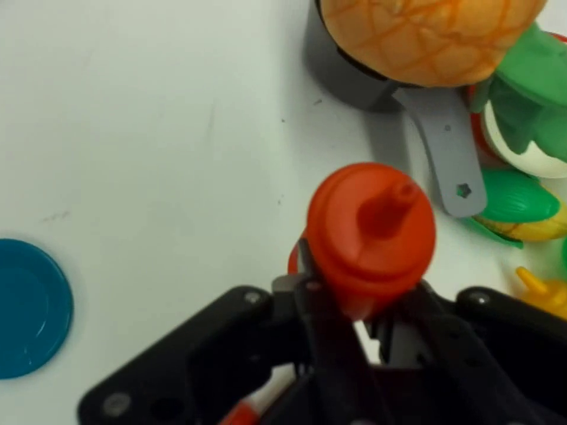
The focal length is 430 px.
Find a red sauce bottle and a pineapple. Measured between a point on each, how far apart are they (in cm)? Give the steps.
Red sauce bottle: at (372, 226), depth: about 11.3 cm
Pineapple: at (433, 41), depth: about 18.4 cm
Gap across the image: about 8.9 cm
Depth gap = 18.4 - 11.3 = 7.1 cm
Total distance = sqrt(gap across the image^2 + depth gap^2) = sqrt(8.9^2 + 7.1^2) = 11.4 cm
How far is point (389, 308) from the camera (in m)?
0.130
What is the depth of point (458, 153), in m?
0.235
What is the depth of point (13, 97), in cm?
31.9
